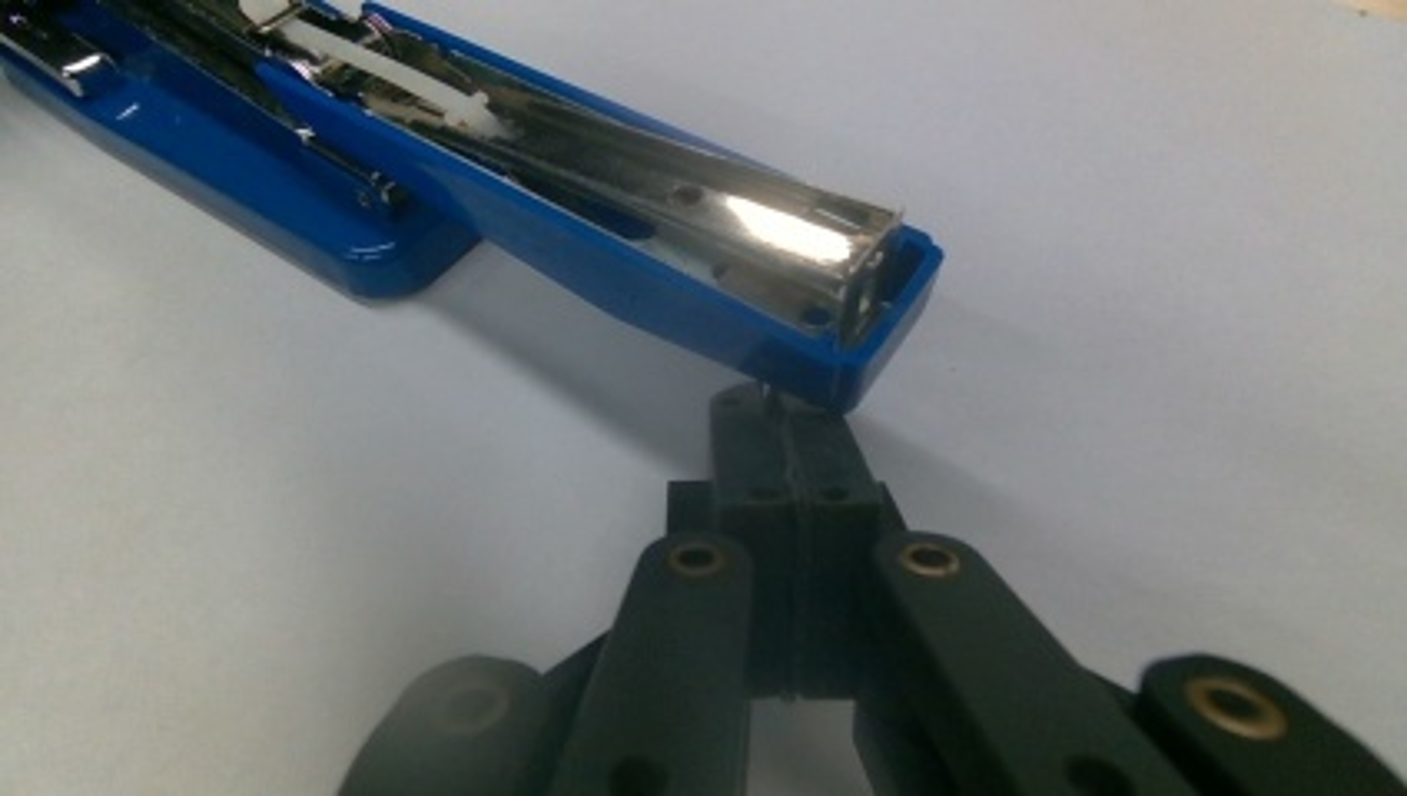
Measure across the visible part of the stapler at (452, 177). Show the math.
Real span ≈ 4.5 cm
Endpoints: (406, 294), (500, 57)
Apparent span = √((500 - 406)² + (294 - 57)²) = 255 px
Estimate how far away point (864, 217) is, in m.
0.089
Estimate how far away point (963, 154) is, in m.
0.156
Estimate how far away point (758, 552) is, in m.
0.075
